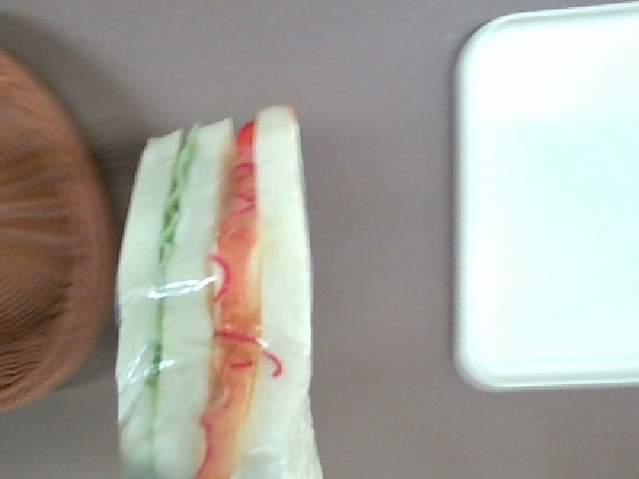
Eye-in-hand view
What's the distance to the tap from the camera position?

I don't see the tap anywhere in the frame.

Determine the distance from point x=336, y=469 to the sandwich at pixel x=211, y=341.

372mm

